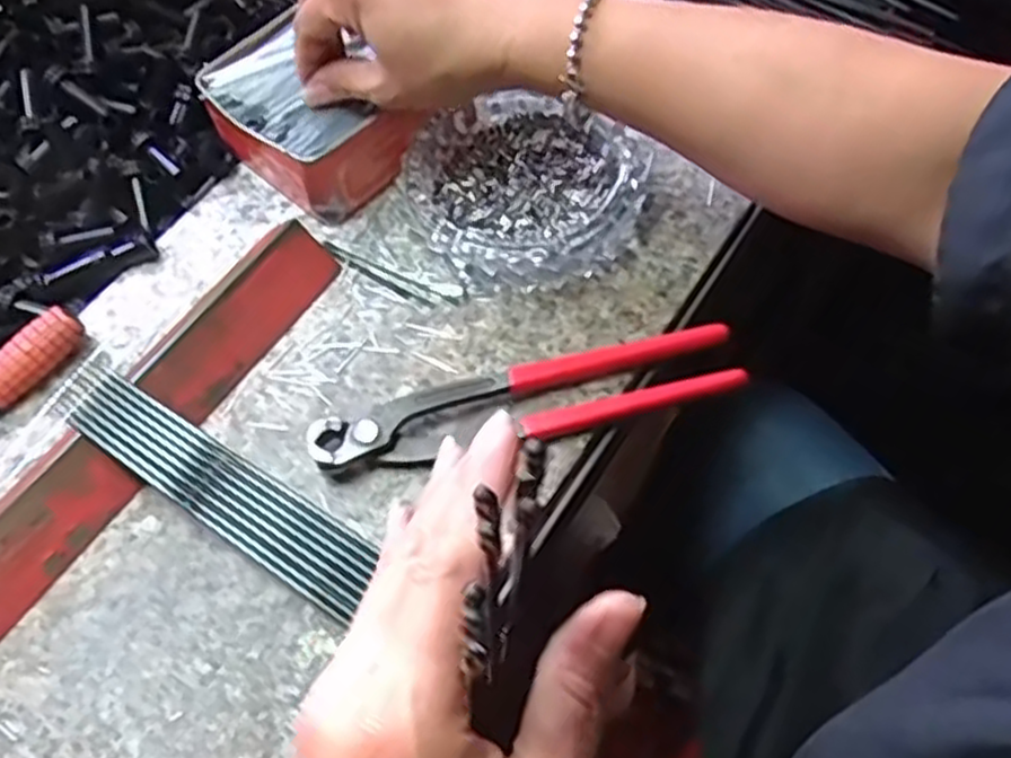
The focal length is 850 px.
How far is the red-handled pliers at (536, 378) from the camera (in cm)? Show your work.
Edge pixels: (313, 459), (728, 339)
Physical size across the line of sight ≈ 20.0 cm
Size in pixels = √((728 − 313)² + (459 − 339)²) = 432 px
Depth = focal length × physical size / size in pixels = 850 × 20.0 / 432 = 39.4 cm
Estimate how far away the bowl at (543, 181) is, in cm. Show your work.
Edge pixels: (402, 190), (648, 190)
Physical size across the line of sight ≈ 12.9 cm
Size in pixels = 648 − 402 = 246 px
Depth = focal length × physical size / size in pixels = 850 × 12.9 / 246 = 44.6 cm
